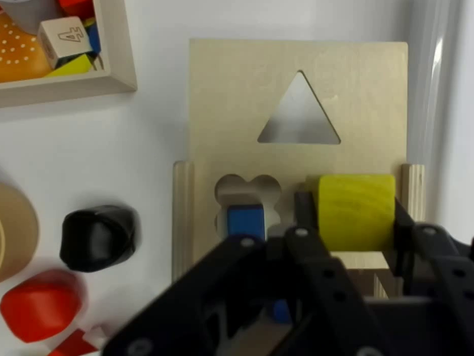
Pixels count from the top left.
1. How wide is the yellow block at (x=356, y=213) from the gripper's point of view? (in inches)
1.2 inches
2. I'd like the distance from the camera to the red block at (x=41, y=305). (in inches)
11.8 inches
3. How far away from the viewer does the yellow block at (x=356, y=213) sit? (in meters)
0.148 meters
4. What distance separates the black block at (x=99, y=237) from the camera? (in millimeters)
296 millimeters
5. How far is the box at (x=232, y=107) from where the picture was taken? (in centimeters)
21.2 centimeters
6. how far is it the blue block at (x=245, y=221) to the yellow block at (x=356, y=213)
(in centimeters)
16.6 centimeters
